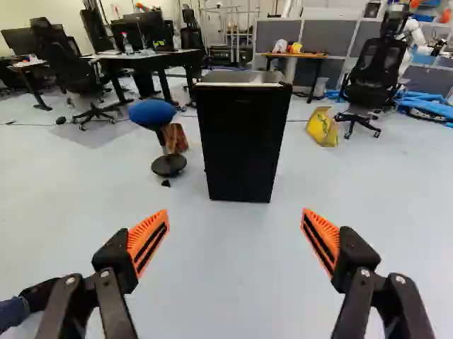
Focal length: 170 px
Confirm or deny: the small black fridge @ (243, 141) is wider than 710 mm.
nope

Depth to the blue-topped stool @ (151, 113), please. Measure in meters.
1.101 m

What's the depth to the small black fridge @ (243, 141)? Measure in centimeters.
93.0 cm

